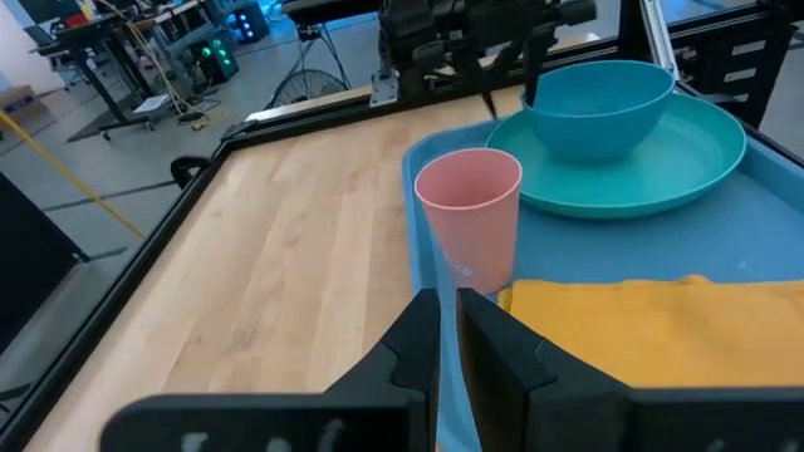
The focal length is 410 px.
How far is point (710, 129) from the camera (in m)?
0.425
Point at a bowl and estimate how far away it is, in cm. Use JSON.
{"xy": [591, 127], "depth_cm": 39.1}
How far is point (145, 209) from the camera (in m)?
2.655
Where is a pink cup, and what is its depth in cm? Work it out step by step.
Position in the image: (467, 182)
Opposite edges: (427, 215), (515, 224)
Span in pixels = sqrt((515 - 427)^2 + (224 - 215)^2) = 88 px
True span: about 6.9 cm
Distance = focal length * true span / span in pixels = 410 * 6.9 / 88 = 32.1 cm
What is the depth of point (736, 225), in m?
0.348
